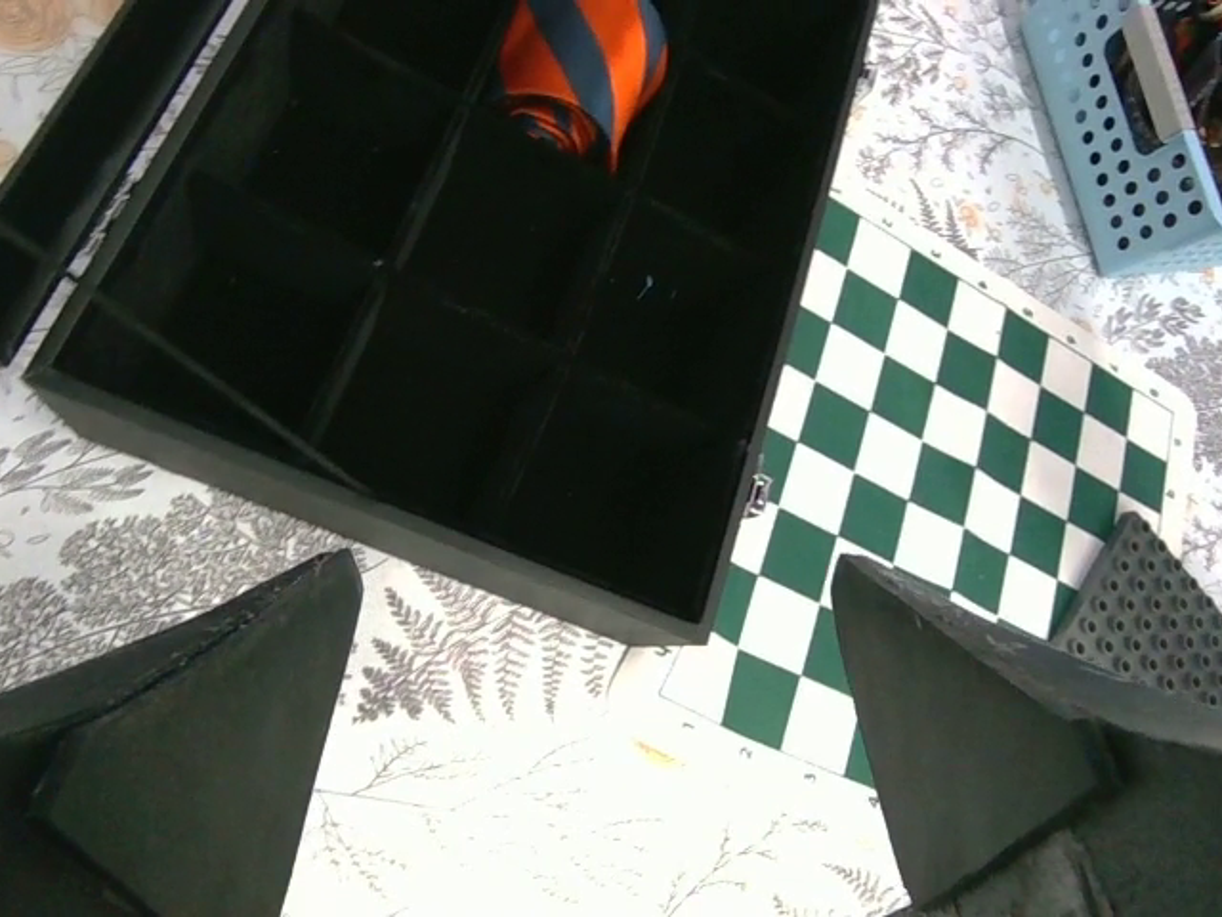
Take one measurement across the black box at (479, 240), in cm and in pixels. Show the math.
Real size ≈ 24.1 cm
Edges: (162, 147), (787, 332)
Size in the image = √((787 - 162)² + (332 - 147)²) = 652 px
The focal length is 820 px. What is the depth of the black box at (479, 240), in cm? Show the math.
Distance from the camera = focal length · real size / size in the image = 820 · 24.1 / 652 = 30.3 cm
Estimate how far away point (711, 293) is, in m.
0.398
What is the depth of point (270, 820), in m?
0.112
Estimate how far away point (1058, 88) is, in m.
0.538
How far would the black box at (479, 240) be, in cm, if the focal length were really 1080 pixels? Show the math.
Distance from the camera = focal length · real size / size in the image = 1080 · 24.1 / 652 = 39.9 cm
